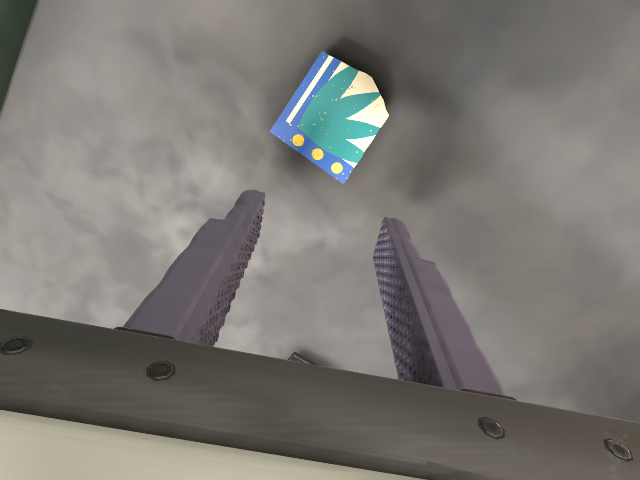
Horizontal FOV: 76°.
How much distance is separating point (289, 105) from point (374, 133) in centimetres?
4.6

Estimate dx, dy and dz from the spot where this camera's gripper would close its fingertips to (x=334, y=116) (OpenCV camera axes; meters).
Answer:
(0.007, -0.056, 0.000)

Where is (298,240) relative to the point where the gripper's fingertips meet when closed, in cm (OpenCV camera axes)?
(-1.4, 0.7, 5.3)

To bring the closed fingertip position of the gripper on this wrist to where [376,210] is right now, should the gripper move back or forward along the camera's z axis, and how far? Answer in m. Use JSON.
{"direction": "forward", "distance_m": 0.043}

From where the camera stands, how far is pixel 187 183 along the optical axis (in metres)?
0.247

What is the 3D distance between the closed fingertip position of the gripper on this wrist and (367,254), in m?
0.065

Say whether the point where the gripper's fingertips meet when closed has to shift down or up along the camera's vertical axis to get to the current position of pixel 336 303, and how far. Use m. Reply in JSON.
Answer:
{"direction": "down", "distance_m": 0.050}

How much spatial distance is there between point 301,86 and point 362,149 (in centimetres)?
4.4

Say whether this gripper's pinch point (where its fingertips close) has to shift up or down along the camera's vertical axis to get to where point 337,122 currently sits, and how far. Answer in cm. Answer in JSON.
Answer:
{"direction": "up", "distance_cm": 5.3}

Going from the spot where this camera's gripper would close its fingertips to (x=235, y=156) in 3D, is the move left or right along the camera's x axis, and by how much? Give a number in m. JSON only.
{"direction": "left", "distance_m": 0.050}

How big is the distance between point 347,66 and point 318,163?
0.163ft

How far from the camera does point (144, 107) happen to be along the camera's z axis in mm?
230

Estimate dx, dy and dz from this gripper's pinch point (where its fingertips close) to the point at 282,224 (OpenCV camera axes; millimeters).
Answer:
(-24, -3, 49)

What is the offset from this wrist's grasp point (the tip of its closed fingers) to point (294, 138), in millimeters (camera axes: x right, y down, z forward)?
(-14, -46, 5)

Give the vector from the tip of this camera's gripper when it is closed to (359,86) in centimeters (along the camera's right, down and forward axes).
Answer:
(1.9, -6.9, -0.6)

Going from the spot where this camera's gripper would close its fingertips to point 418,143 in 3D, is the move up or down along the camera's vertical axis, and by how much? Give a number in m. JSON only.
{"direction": "up", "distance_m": 0.048}

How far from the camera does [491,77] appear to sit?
0.219 metres

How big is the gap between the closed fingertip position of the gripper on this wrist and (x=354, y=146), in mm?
46

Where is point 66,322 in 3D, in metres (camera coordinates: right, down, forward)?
(-0.047, 0.015, 0.075)

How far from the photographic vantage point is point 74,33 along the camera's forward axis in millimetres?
216
